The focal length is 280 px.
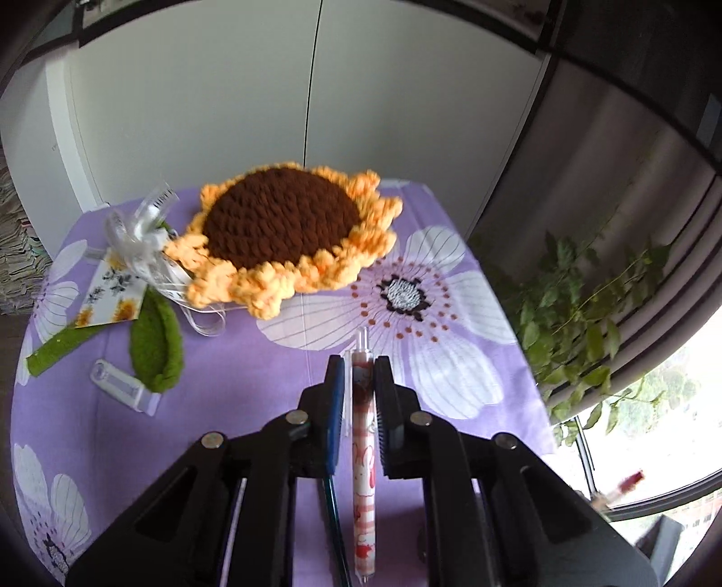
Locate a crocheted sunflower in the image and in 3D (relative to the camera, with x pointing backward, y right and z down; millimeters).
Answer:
[284, 230], at (-187, -56, -46)

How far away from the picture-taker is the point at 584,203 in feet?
1.539

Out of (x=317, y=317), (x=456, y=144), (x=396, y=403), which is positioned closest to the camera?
(x=396, y=403)

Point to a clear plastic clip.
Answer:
(121, 384)

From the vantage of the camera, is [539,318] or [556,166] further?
[556,166]

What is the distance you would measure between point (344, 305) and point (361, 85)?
442 mm

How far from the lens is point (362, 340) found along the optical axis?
0.739 feet

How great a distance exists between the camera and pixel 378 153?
557mm

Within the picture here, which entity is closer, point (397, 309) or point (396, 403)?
point (396, 403)

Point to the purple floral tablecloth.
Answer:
(225,406)

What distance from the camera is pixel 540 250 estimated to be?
24.89 inches

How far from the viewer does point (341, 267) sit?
0.587 ft

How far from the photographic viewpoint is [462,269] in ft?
0.968

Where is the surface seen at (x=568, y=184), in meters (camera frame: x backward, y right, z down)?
(-0.500, 0.504, -0.271)

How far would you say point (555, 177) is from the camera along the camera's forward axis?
1.758ft

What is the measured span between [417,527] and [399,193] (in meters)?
0.381

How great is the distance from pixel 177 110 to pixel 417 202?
1.561 ft

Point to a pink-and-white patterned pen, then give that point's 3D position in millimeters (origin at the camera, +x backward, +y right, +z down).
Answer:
[363, 451], at (-105, 0, 67)

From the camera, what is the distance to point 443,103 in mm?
473

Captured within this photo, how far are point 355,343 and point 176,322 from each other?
142 millimetres

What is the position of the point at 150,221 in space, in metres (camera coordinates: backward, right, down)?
(-0.194, -0.196, -0.068)
